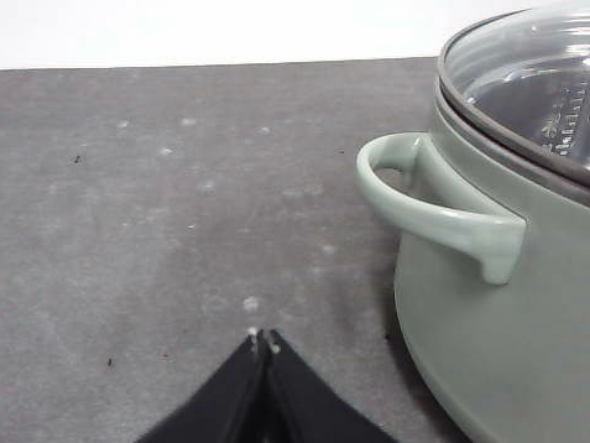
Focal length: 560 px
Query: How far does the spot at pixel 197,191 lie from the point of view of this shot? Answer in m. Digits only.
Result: 0.444
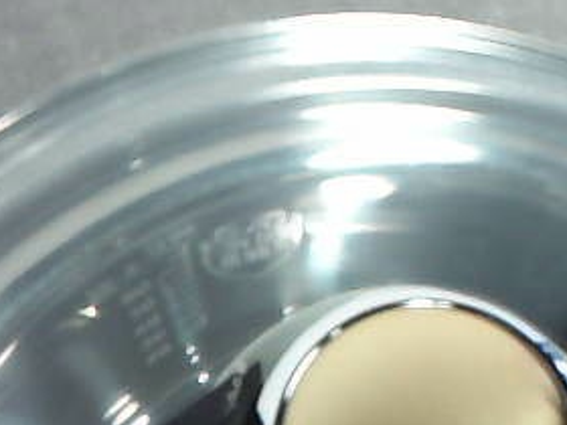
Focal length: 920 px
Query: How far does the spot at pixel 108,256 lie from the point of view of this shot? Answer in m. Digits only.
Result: 0.193
